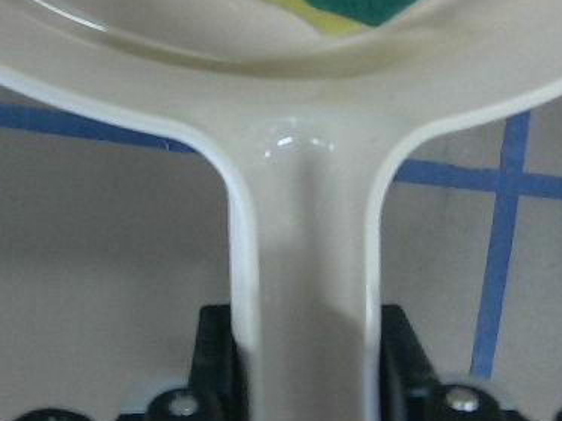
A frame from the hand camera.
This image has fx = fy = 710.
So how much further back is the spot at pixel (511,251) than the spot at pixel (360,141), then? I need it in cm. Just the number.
16.1
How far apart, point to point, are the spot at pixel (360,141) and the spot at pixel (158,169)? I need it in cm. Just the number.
15.4
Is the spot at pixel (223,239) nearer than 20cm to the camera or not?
Nope.
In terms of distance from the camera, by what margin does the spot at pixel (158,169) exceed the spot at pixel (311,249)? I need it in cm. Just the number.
14.3
